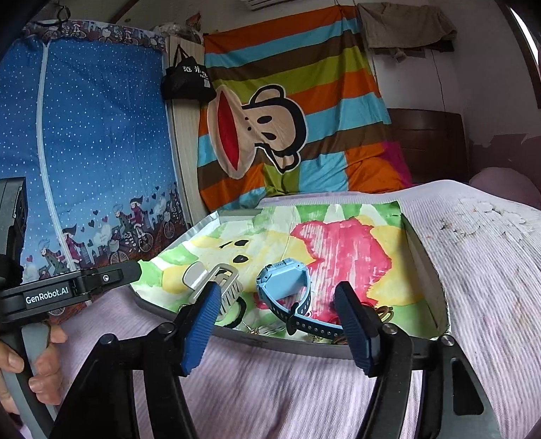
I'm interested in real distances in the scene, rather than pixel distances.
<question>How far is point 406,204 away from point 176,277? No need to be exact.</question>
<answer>They're about 40cm apart.</answer>
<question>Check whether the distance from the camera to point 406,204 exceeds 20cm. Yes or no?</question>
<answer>yes</answer>
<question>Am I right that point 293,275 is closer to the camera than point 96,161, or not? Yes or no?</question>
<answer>yes</answer>
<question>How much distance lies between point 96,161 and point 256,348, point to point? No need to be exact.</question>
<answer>About 93cm.</answer>
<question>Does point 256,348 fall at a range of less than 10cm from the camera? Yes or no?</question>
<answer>no</answer>
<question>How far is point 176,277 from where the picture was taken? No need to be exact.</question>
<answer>It's 27cm away.</answer>
